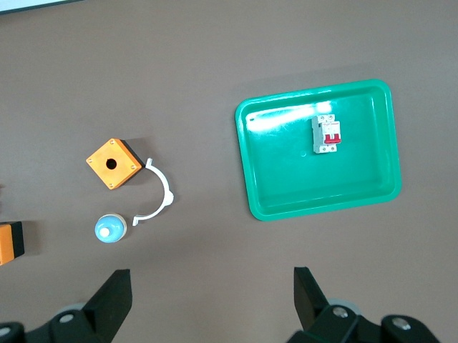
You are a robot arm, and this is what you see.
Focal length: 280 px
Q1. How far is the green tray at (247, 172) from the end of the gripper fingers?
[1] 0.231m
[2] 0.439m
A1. [2]

